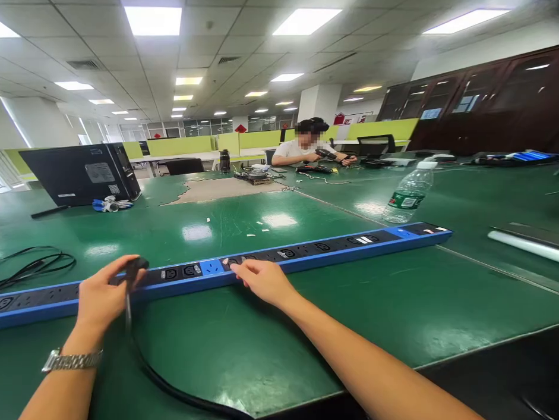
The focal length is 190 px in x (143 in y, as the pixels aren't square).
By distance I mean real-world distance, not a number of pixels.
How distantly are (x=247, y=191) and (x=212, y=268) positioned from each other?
728 mm

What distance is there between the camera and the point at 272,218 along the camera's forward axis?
687mm

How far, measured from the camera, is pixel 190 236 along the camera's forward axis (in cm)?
52.2

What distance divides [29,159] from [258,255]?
112.0cm

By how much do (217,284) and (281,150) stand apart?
1.837 m

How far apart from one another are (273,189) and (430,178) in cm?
57.9

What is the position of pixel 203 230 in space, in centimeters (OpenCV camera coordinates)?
(-23.7, 9.0, 56.4)

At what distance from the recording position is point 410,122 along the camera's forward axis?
4457mm

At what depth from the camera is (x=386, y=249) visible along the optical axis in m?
0.529

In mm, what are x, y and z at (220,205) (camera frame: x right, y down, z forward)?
(-250, -26, 790)

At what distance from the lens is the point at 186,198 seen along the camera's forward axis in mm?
887

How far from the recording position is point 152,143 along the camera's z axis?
11.837 feet

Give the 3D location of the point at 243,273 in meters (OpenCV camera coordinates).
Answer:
(-0.058, 0.143, 0.317)

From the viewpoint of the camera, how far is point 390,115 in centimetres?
577.1

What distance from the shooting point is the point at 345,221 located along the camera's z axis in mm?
737

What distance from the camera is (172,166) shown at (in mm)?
1853

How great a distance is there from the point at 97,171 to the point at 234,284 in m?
0.935
